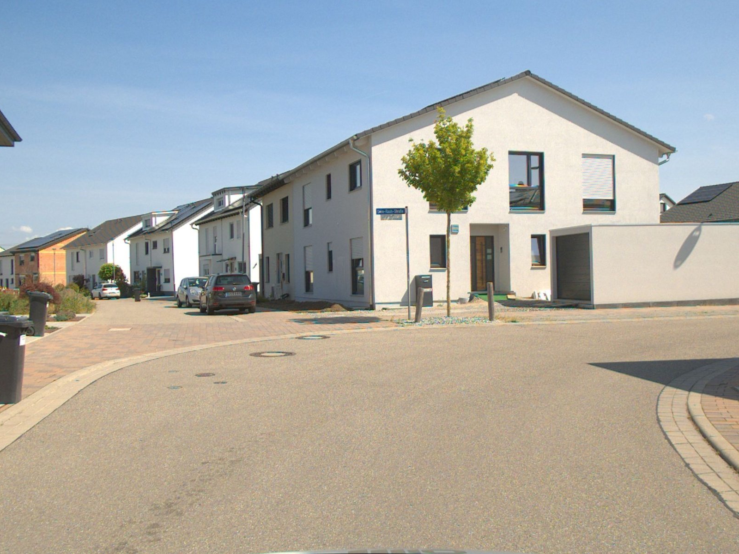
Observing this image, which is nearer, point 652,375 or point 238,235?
point 652,375

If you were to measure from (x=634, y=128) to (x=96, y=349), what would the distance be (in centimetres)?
2408

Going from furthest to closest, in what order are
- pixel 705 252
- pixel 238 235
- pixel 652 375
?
pixel 238 235 → pixel 705 252 → pixel 652 375

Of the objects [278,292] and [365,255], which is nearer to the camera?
[365,255]

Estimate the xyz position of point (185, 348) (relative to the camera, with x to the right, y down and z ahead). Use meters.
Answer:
(-3.56, 1.32, 14.42)

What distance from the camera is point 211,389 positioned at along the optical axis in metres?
9.60

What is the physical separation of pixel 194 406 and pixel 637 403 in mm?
5046

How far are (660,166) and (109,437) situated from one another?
29187mm

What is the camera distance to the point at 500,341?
600 inches

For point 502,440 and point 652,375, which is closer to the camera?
point 502,440

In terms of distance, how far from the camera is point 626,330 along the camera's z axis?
16.9 m

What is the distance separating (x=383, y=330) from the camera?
1779 centimetres

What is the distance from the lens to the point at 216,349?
1431 centimetres

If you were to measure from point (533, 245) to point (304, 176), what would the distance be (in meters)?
11.9

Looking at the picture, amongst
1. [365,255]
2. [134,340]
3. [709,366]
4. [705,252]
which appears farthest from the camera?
[365,255]

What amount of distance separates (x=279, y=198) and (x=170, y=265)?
110 ft

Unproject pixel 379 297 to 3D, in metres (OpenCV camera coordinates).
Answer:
(0.37, 0.70, 26.94)

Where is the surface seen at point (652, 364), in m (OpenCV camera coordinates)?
(4.50, 1.33, 11.88)

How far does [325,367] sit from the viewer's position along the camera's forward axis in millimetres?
11570

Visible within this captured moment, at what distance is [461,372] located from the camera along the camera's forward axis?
1096 cm

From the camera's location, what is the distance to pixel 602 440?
6.69 m

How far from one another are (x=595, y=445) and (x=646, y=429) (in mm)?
880

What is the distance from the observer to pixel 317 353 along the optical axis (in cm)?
1357
